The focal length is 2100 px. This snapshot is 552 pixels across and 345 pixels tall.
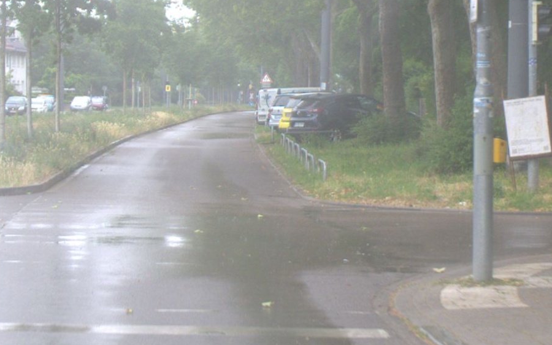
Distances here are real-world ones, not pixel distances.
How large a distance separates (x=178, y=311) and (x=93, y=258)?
16.9 metres

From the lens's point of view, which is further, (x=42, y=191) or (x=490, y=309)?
(x=42, y=191)

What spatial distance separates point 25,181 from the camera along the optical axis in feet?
106

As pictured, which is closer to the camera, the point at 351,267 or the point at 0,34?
the point at 351,267

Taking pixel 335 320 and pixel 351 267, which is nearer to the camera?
pixel 335 320

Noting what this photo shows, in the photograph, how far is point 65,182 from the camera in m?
34.5

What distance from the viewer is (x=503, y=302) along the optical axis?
1559cm

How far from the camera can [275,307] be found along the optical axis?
15.6 m

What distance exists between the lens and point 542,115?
31.6 metres

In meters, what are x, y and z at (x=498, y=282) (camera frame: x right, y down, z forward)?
(1.79, 0.88, 17.10)

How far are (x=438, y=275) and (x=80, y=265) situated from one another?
1435 centimetres

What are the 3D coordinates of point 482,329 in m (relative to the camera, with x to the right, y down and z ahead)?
(1.34, 1.02, 13.80)

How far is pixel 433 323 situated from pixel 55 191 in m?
18.0

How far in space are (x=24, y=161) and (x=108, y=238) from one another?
301cm

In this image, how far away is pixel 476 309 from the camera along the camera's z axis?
15136 mm

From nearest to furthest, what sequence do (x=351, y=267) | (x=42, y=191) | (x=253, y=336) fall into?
(x=253, y=336)
(x=351, y=267)
(x=42, y=191)

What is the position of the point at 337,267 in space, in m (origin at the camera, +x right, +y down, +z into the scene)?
(0.55, 0.83, 18.71)

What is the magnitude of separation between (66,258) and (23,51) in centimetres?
725

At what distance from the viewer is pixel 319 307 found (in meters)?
15.2

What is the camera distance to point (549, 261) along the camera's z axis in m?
19.0

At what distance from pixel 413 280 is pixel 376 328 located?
359 centimetres

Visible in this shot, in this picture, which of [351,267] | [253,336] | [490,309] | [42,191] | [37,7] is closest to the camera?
[253,336]

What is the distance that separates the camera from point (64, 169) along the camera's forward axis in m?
36.4
